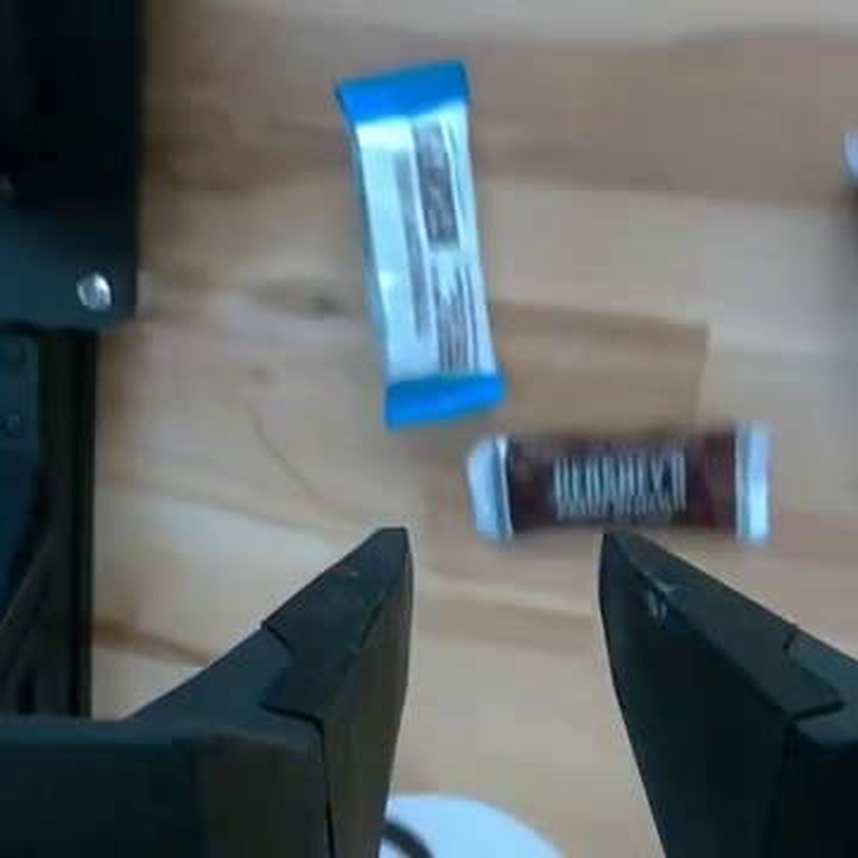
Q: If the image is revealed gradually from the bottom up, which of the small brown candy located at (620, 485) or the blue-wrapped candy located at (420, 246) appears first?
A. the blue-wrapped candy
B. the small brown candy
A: B. the small brown candy
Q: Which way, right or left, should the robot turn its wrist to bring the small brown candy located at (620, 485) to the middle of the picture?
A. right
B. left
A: A. right
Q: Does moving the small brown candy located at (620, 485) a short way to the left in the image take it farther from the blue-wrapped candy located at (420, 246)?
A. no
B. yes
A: A. no
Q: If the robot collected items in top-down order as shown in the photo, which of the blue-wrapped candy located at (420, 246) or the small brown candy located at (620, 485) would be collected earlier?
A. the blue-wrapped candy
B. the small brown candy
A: A. the blue-wrapped candy
